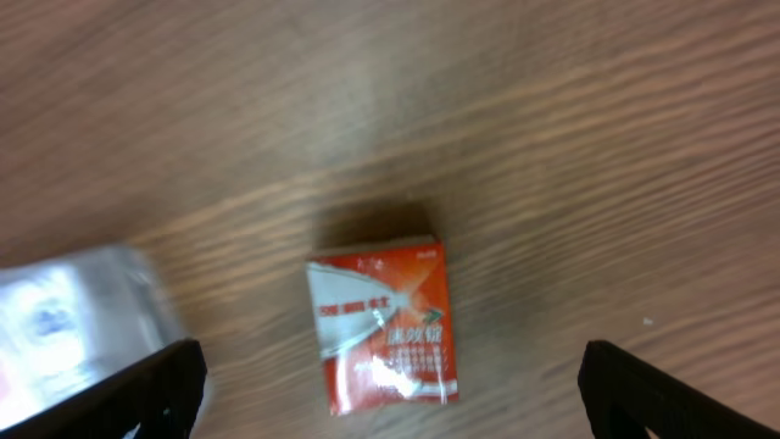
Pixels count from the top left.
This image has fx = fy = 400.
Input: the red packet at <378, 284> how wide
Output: approx. 0.068 m
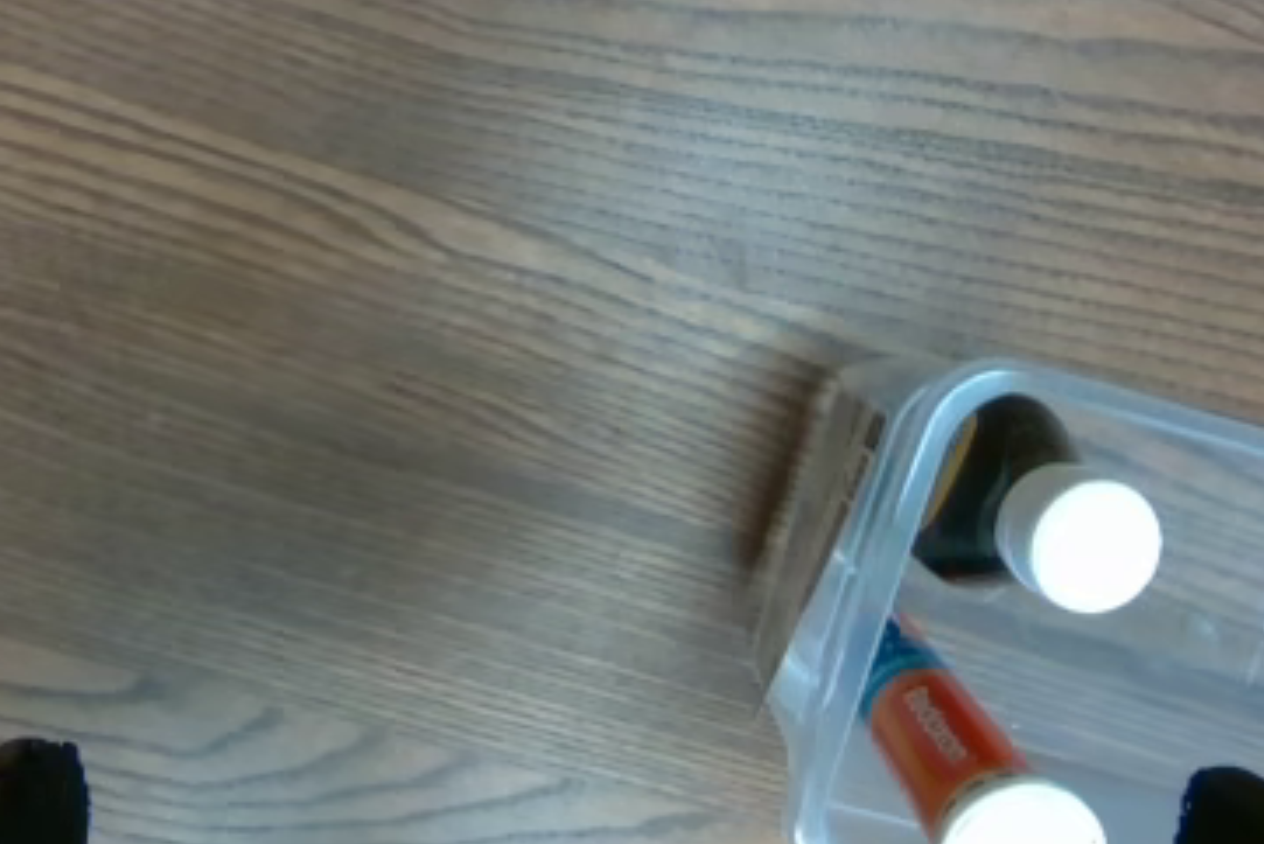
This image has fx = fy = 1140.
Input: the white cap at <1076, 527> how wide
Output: approx. 0.034 m
